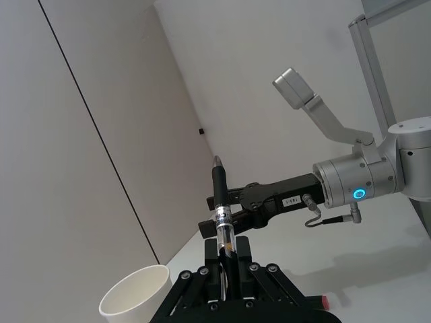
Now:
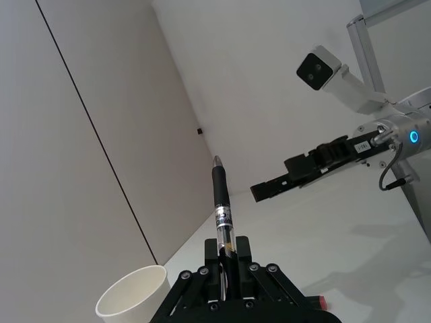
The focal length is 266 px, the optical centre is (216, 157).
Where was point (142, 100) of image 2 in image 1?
[144, 100]
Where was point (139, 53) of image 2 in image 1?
[140, 53]
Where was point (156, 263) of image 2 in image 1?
[158, 262]
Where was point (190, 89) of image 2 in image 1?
[191, 89]
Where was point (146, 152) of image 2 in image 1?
[148, 152]
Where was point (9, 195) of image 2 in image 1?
[13, 195]
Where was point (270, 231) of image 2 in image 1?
[272, 231]
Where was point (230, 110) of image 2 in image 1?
[232, 110]
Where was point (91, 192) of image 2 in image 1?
[93, 192]
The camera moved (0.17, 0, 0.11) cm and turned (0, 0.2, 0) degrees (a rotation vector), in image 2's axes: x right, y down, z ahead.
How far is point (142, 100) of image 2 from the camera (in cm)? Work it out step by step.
In image 1: (144, 100)
Lens distortion: small
Without the rotation = (144, 100) rotated by (0, -0.2, 0) degrees = (143, 100)
Shift in x = 143 − 142 = 1 px, too small to triangulate
Depth by eye ≈ 66.7 cm
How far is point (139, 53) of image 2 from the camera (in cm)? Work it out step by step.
In image 1: (140, 53)
Lens distortion: small
Without the rotation = (140, 53) rotated by (0, -0.2, 0) degrees = (139, 53)
Shift in x = 139 − 139 = 0 px, too small to triangulate
Depth by eye ≈ 69.9 cm
